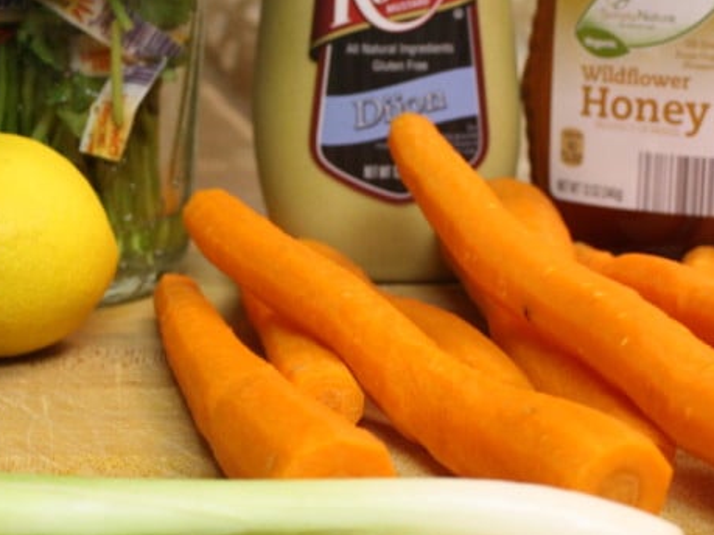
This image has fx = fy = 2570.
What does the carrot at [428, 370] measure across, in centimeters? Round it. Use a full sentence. The physical width of the carrot at [428, 370] comes out to 2 cm.
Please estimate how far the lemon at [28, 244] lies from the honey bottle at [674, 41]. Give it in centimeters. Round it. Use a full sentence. A straight line from the lemon at [28, 244] to the honey bottle at [674, 41] would be 21 cm long.
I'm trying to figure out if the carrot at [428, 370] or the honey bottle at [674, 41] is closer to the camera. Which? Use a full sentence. The nearer to the camera, of the carrot at [428, 370] and the honey bottle at [674, 41], is the carrot.
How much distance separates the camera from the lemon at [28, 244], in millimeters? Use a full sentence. The distance between the lens and the lemon at [28, 244] is 717 mm.
